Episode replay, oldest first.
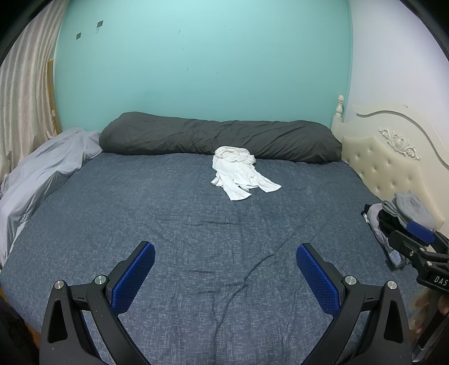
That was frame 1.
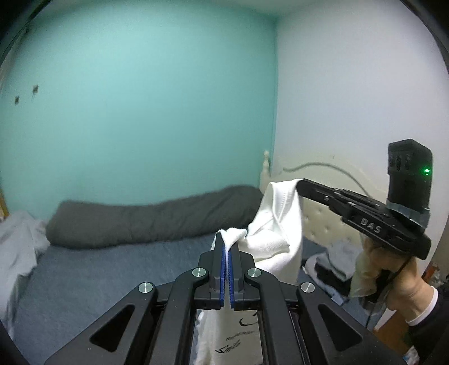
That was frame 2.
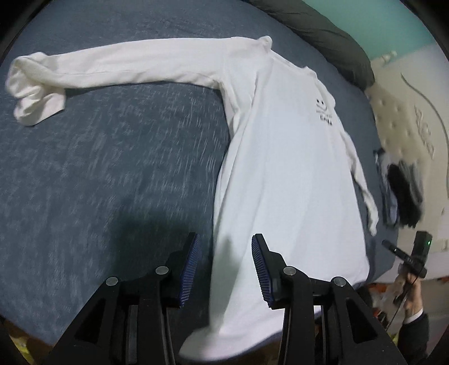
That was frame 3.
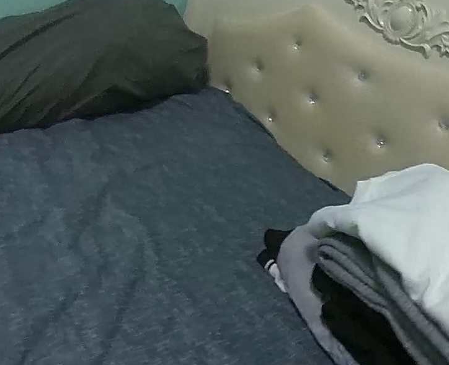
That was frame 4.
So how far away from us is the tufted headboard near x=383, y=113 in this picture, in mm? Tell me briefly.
It's roughly 689 mm from the lens.
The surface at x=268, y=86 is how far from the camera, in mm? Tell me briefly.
Somewhere near 930 mm.
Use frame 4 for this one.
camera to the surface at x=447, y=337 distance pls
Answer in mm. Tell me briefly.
Somewhere near 250 mm.
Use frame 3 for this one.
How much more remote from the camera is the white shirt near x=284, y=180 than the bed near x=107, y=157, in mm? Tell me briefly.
Just about 109 mm.
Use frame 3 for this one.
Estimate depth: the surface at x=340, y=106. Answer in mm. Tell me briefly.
502 mm or so.
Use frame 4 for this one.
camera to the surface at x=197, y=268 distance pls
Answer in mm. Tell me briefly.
That's 546 mm.
